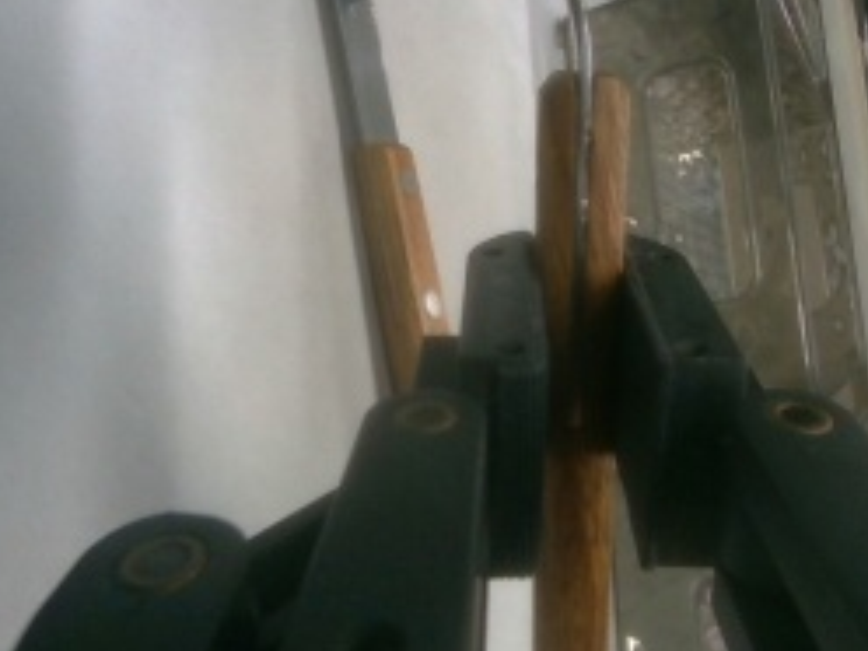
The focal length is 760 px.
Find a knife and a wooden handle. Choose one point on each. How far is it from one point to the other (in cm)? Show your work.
Knife: at (383, 162), depth ≈ 16.9 cm
Wooden handle: at (393, 211), depth ≈ 16.9 cm
Difference across the image ≈ 1.1 cm
Depth difference = 16.9 − 16.9 = 0.0 cm
Total distance = √(difference across the image² + depth difference²) = √(1.1² + 0.0²) = 1.1 cm
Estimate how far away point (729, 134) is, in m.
0.26
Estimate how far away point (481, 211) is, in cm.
22.2
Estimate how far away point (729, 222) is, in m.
0.26
